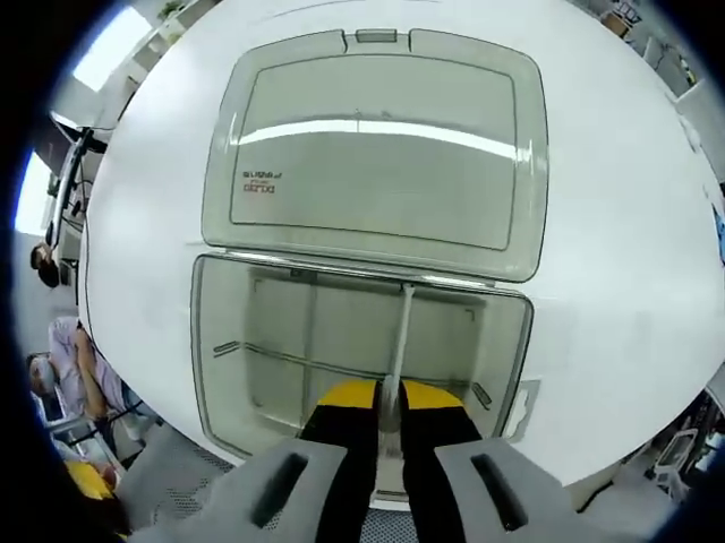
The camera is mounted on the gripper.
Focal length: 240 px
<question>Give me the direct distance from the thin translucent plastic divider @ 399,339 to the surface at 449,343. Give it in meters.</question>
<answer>0.030 metres.</answer>
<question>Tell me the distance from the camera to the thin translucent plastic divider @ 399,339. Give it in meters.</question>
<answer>0.128 metres.</answer>
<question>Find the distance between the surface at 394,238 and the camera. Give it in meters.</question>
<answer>0.101 metres.</answer>
